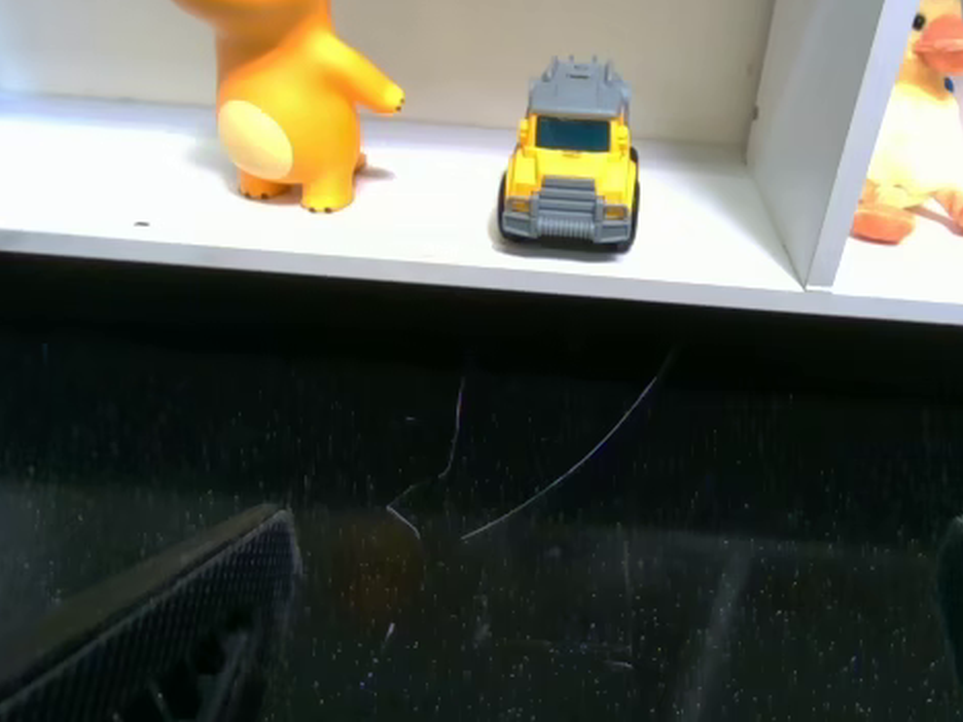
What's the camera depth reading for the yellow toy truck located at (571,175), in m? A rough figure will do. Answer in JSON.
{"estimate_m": 0.28}
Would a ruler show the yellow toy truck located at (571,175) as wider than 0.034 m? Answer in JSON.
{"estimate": true}
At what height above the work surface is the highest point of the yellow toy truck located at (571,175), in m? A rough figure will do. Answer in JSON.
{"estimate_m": 0.16}
